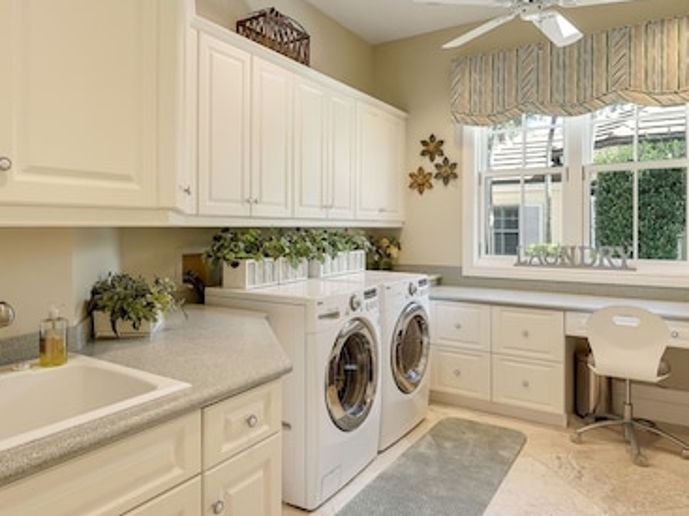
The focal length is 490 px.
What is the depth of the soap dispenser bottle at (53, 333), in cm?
149.8
